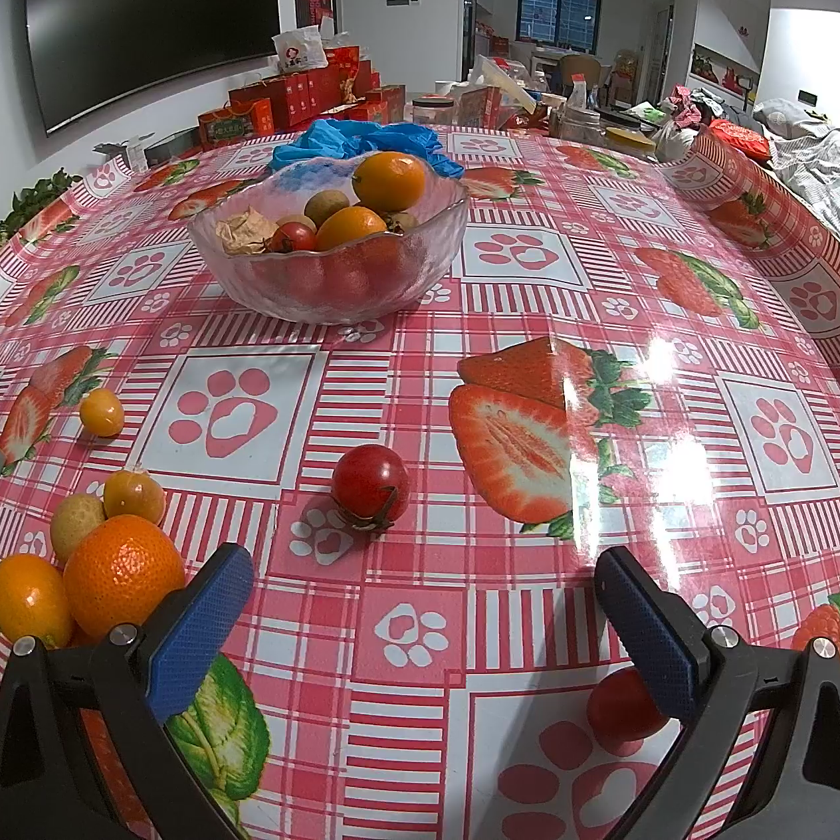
Relative to the cherry tomato at (370, 485), which way is the big orange at (123, 575) in the photo: right or left?
Answer:
Left.
Given a maximum jaw aperture of 4 centimetres, is the cherry tomato at (370, 485) narrow enough to be grasped between the jaws? Write 1 for yes and 0 for no.
Answer:
1
